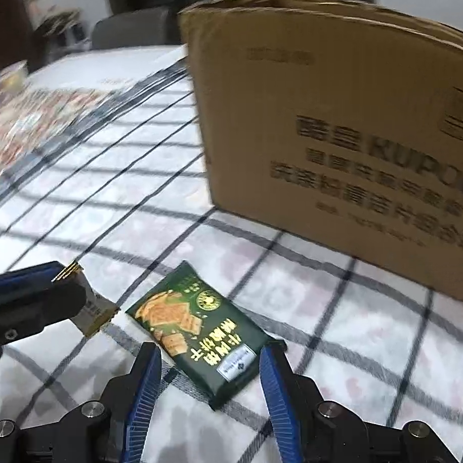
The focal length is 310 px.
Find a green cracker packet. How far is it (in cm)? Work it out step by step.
Location: (206, 338)
Edges: (172, 360), (234, 304)
Span in pixels = sqrt((234 - 172)^2 + (360 - 304)^2) = 84 px
Real span: about 4.8 cm
Depth = focal length * real span / span in pixels = 310 * 4.8 / 84 = 17.7 cm
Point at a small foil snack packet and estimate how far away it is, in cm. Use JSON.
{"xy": [91, 310], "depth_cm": 14.5}
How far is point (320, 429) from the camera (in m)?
0.07
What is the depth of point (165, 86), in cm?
44.5
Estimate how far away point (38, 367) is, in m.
0.18
